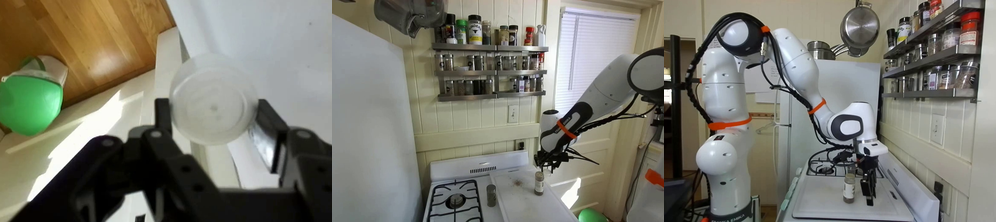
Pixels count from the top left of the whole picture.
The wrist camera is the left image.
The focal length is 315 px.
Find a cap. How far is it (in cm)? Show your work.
Location: (213, 102)
Endpoints: (208, 53), (218, 144)
Size in the image = sqrt((218 - 208)^2 + (144 - 53)^2) = 92 px
Physical size: about 4.7 cm
Distance = focal length * physical size / size in the image = 315 * 4.7 / 92 = 16.1 cm
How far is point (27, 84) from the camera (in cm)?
111.1
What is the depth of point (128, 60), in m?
1.310
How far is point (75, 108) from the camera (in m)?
1.395
